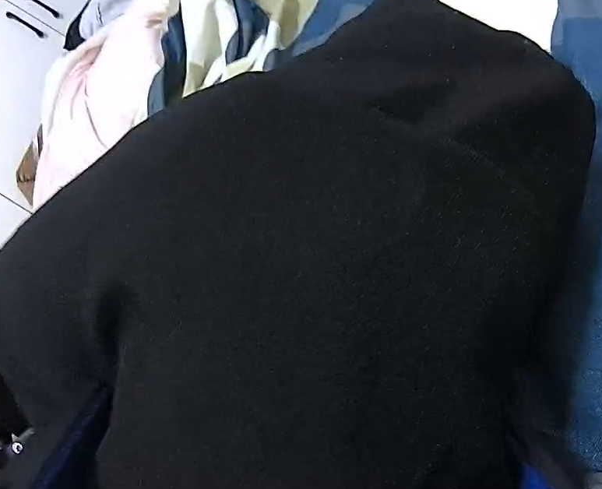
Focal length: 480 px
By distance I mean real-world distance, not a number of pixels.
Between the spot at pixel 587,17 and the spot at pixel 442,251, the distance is 14 centimetres.
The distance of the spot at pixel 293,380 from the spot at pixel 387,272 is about 3 centimetres.
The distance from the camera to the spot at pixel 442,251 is 9 centimetres.
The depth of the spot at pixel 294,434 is 8 centimetres.
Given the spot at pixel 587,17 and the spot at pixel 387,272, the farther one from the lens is the spot at pixel 587,17.
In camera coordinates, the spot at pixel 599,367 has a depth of 10 centimetres.
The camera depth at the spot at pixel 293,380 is 8 centimetres.
